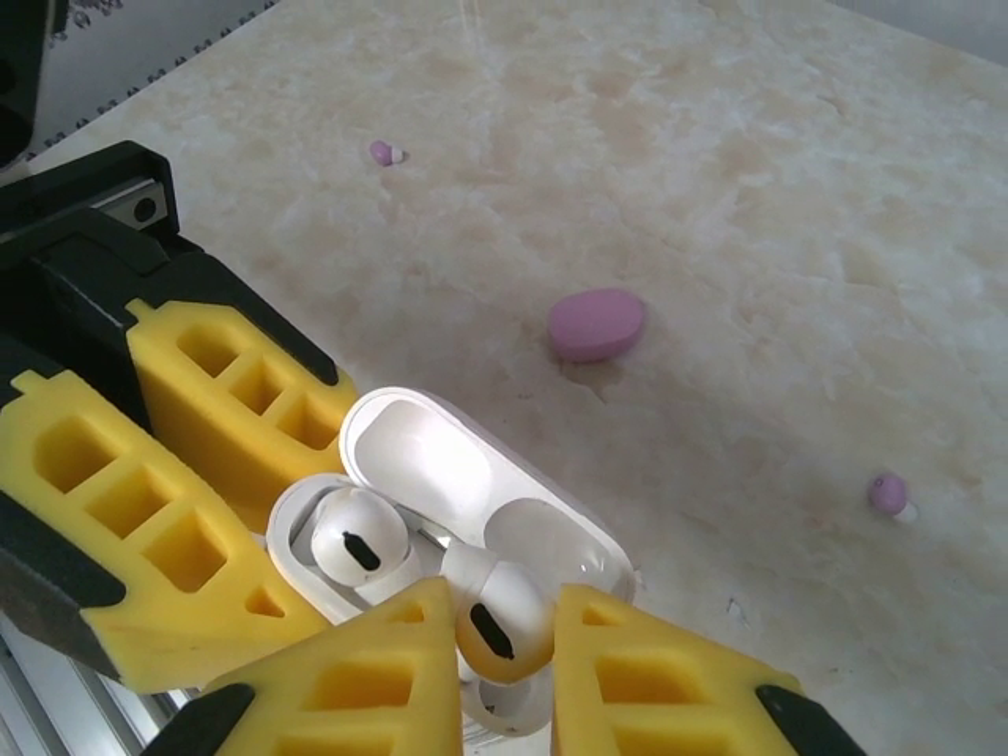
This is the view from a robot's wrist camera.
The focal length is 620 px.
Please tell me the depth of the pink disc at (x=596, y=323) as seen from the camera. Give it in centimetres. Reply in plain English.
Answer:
The camera sees the pink disc at (x=596, y=323) at a depth of 38.3 centimetres.
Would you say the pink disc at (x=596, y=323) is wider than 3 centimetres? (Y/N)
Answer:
Y
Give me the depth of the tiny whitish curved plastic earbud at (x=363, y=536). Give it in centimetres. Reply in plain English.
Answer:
The estimated depth of the tiny whitish curved plastic earbud at (x=363, y=536) from the camera is 9.8 centimetres.
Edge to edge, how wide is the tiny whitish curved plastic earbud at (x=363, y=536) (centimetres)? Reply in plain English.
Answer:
The real-world width of the tiny whitish curved plastic earbud at (x=363, y=536) is close to 1.5 centimetres.
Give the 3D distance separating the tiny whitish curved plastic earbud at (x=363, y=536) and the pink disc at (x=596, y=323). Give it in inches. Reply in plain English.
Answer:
Going straight from the tiny whitish curved plastic earbud at (x=363, y=536) to the pink disc at (x=596, y=323) covers 11.9 inches.
